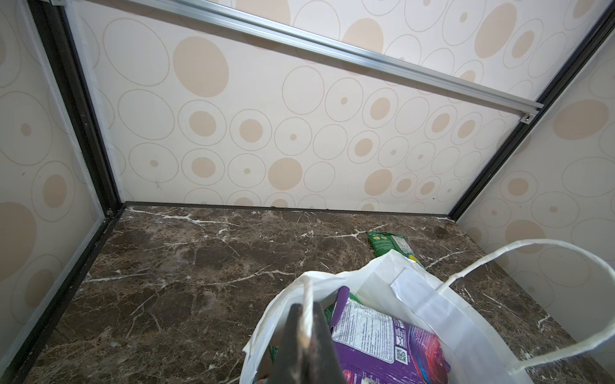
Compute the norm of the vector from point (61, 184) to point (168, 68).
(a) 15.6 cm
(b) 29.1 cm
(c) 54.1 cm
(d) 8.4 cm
(b) 29.1 cm
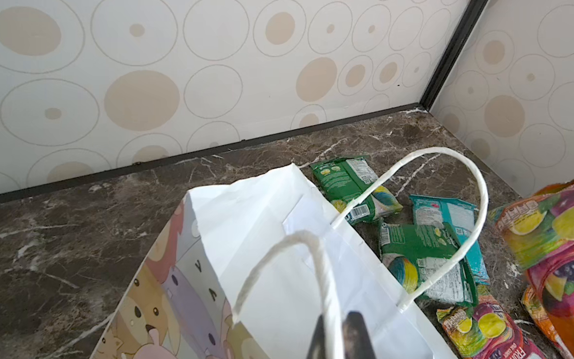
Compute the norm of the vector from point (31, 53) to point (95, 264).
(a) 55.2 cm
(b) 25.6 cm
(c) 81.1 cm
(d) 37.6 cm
(b) 25.6 cm
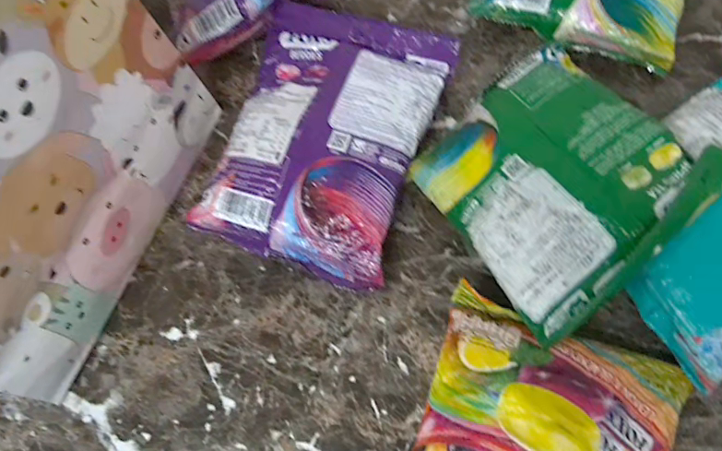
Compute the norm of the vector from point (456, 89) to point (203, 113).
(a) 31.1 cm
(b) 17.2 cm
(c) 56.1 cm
(b) 17.2 cm
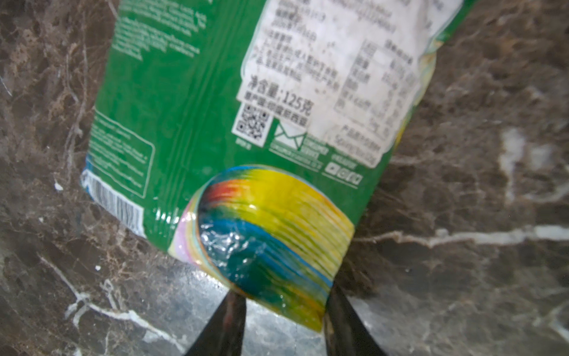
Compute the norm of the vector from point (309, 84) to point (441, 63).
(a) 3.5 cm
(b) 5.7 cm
(b) 5.7 cm
